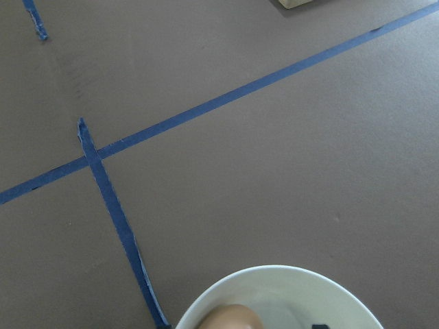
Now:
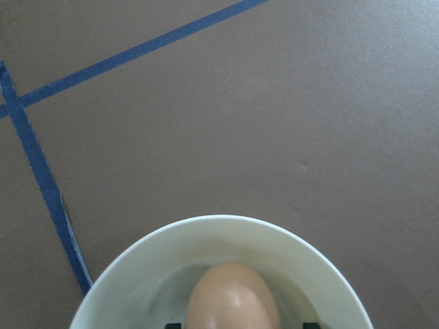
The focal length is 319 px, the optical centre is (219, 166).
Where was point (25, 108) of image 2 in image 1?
[102, 160]
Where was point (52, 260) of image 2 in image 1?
[129, 292]
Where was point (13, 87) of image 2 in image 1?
[91, 141]
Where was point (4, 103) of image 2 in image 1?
[84, 154]
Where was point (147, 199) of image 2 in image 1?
[205, 243]
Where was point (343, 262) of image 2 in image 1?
[372, 303]
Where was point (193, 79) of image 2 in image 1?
[241, 138]
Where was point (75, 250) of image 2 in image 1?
[148, 285]
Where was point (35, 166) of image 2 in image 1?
[112, 211]
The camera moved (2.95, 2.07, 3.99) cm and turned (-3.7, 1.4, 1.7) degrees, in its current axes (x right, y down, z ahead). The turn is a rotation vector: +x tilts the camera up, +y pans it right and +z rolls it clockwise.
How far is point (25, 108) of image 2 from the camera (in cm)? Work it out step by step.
Same point in image 1: (102, 160)
Lens distortion: small
Corrected for the turn = (102, 160) rotated by (3.7, -1.4, -1.7) degrees = (92, 143)
Disparity in x = 92 - 25 = 67 px
Pixels from centre = 92 - 219 = -127 px
Depth = (focal length * move right - pixels from centre * move ahead) / disparity = (319 * 2.95 - (-127) * 3.99) / 67 = (941.05 - (-506.73)) / 67 = 1447.78 / 67 = 21.6 cm
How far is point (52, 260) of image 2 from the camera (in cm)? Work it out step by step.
Same point in image 1: (129, 292)
Lens distortion: small
Corrected for the turn = (129, 292) rotated by (3.7, -1.4, -1.7) degrees = (126, 272)
Disparity in x = 126 - 52 = 74 px
Pixels from centre = 126 - 219 = -93 px
Depth = (focal length * move right - pixels from centre * move ahead) / disparity = (319 * 2.95 - (-93) * 3.99) / 74 = (941.05 - (-371.07)) / 74 = 1312.12 / 74 = 17.7 cm
